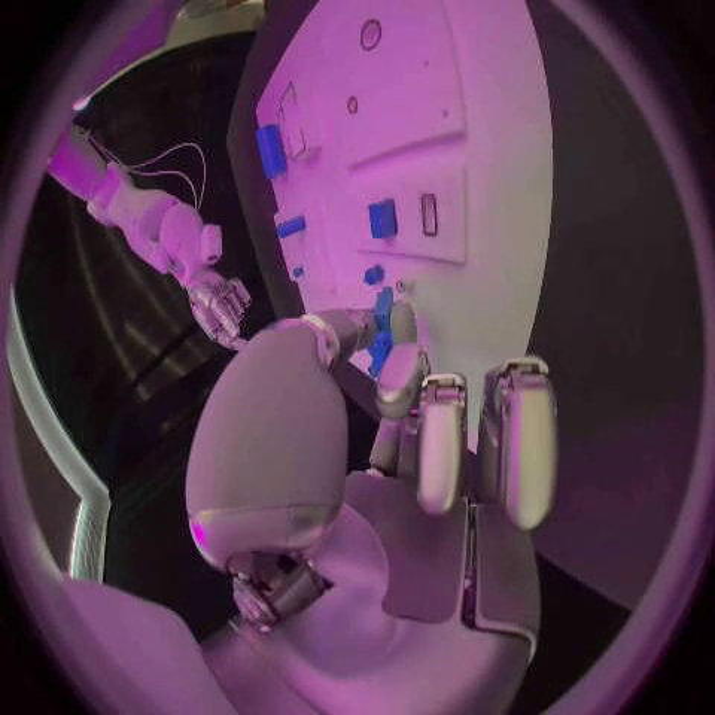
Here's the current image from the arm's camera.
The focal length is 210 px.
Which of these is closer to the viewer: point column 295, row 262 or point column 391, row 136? That's point column 391, row 136.
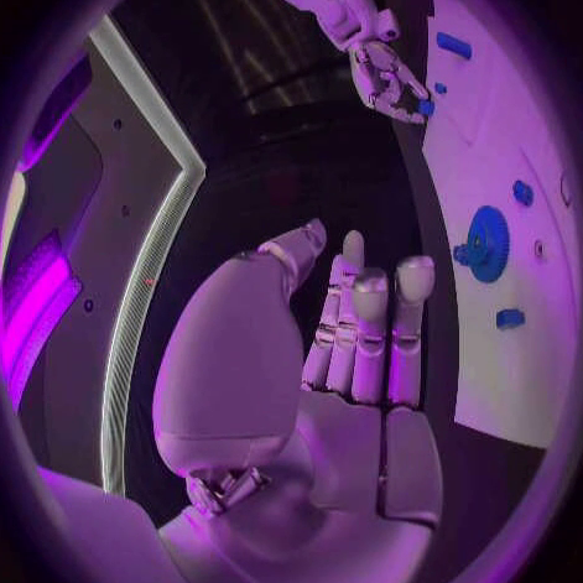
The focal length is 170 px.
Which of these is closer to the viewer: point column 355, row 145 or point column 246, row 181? That's point column 355, row 145.
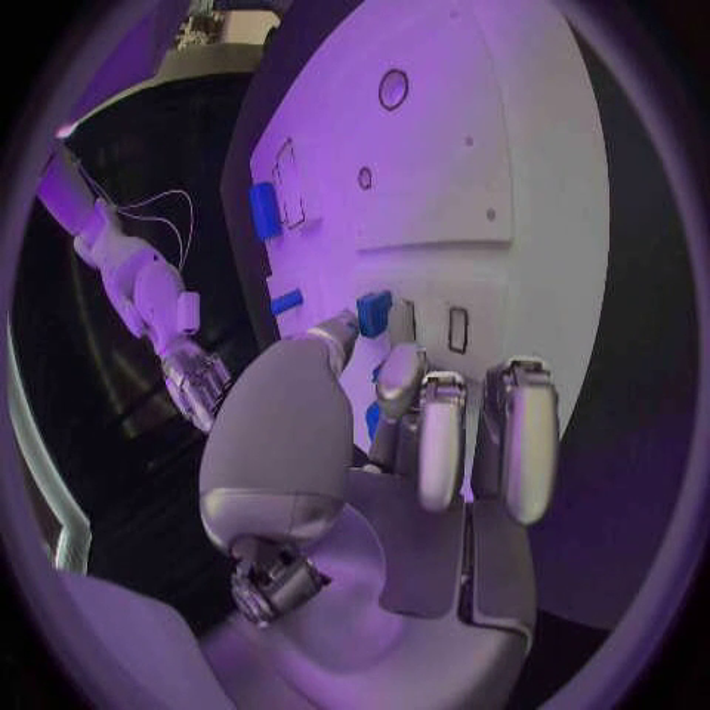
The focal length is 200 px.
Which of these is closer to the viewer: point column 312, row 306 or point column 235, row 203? That's point column 312, row 306.
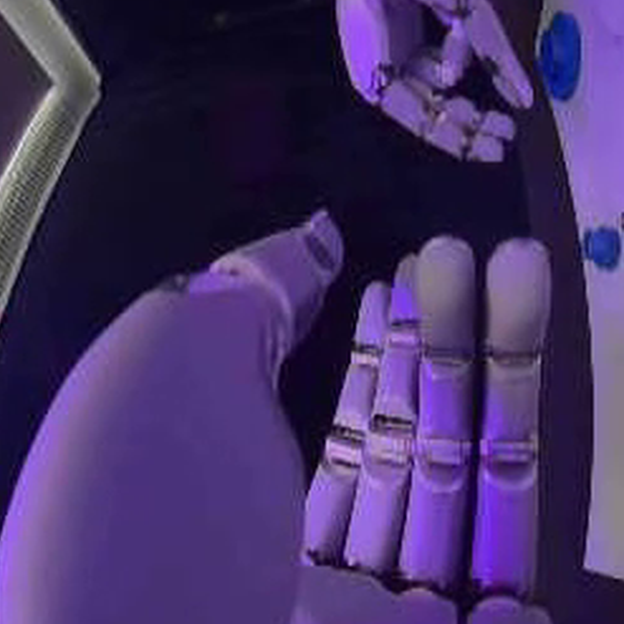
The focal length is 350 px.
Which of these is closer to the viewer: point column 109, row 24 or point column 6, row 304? That's point column 6, row 304.
